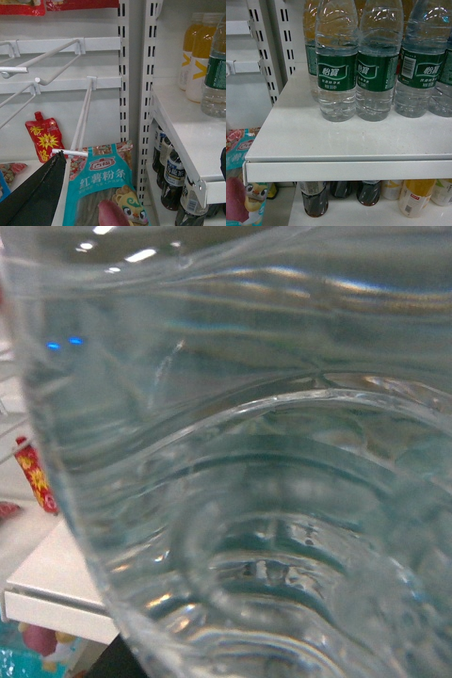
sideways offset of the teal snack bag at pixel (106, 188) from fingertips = 0.056 metres to the left
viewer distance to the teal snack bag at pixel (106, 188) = 0.462 metres
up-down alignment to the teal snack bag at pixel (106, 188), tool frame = 0.314 metres down
